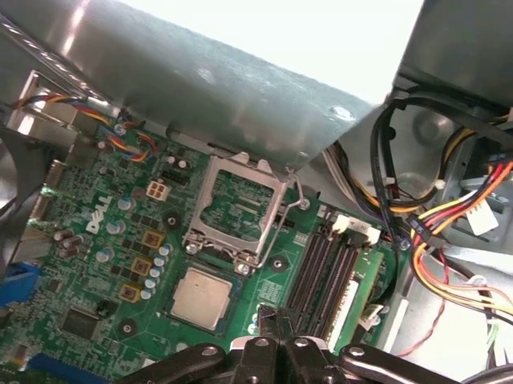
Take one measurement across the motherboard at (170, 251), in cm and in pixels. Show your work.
Real size ≈ 22.5 cm
Opposite edges: (32, 270), (371, 224)
Apparent size = sqrt((371 - 32)^2 + (270 - 224)^2) = 342 px
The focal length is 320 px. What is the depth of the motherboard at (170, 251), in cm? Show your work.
Distance = focal length * real size / apparent size = 320 * 22.5 / 342 = 21.1 cm
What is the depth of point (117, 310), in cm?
20.6
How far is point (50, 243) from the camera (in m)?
0.20
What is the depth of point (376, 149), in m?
0.20
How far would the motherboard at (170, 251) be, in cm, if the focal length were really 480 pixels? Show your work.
Distance = focal length * real size / apparent size = 480 * 22.5 / 342 = 31.6 cm
